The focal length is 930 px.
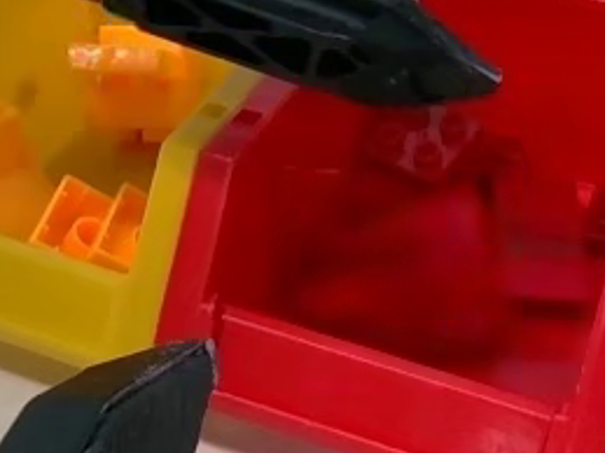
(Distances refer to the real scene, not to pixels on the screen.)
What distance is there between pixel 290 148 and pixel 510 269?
8.3cm

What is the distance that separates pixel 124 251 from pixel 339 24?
119 mm

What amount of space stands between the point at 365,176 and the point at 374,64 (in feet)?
0.375

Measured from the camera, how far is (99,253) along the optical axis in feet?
0.897

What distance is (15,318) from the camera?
262mm

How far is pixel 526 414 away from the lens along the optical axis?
211 mm

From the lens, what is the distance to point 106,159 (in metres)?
0.349

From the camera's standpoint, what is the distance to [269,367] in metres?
0.233

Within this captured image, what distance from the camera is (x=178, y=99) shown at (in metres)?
0.342

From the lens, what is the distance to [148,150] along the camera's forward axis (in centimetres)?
35.4

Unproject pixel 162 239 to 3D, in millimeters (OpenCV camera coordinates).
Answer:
(-34, 4, 238)

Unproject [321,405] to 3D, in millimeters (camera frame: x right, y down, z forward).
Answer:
(5, 45, 230)

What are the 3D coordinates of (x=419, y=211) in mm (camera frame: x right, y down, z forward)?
(38, -5, 297)

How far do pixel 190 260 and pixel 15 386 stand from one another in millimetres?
82

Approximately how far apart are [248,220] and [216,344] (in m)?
0.034

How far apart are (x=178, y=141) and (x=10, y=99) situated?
4.54 inches

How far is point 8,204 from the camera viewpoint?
30.9 centimetres

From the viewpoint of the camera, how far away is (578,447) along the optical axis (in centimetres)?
20.6
